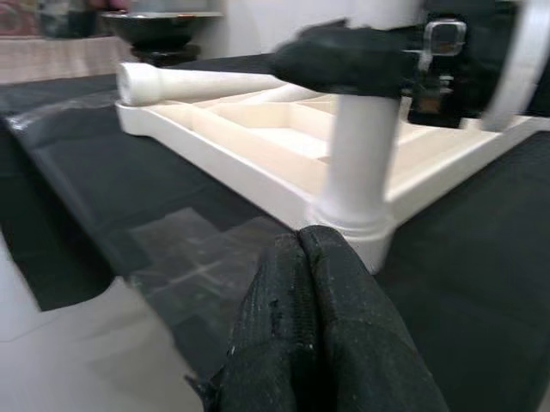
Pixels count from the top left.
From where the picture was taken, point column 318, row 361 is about 61 mm away.
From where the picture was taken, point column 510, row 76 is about 121 mm away.
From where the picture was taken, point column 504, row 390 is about 148 mm away.
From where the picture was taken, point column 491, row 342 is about 170 mm away.
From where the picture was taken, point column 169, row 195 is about 284 mm away.
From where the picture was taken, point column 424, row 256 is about 227 mm away.
